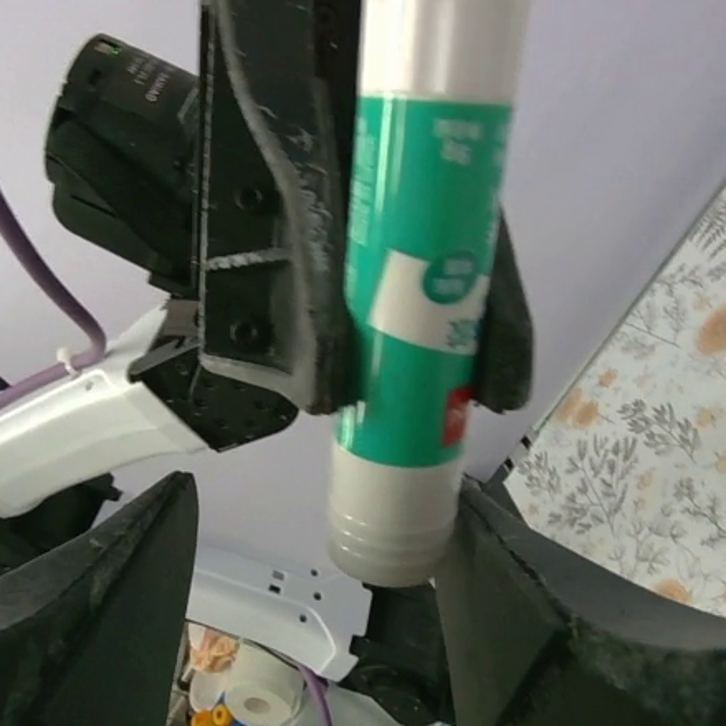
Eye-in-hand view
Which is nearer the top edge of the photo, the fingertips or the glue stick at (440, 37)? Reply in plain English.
The glue stick at (440, 37) is closer to the top edge than the fingertips.

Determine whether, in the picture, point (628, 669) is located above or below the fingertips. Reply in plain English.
In the picture, point (628, 669) is below the fingertips.

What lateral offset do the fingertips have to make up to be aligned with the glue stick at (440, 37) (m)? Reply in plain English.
That's 0.015 m right.

